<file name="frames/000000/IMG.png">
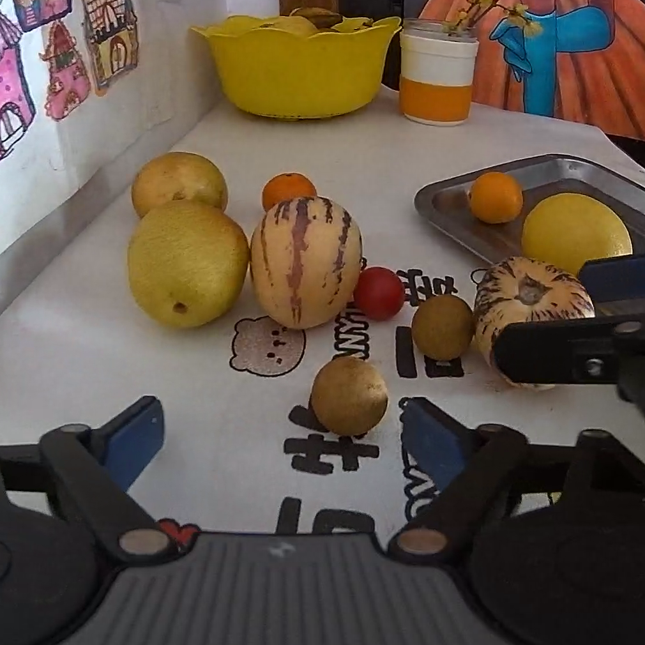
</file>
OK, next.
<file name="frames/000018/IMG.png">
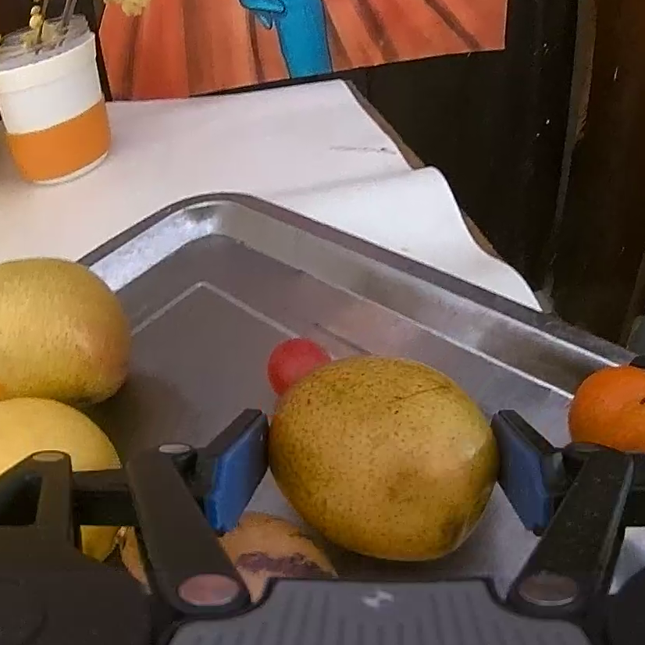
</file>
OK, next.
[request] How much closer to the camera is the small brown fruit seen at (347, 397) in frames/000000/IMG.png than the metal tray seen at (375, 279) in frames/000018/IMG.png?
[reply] 92 mm
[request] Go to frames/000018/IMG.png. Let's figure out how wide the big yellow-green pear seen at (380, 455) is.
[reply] 58 mm
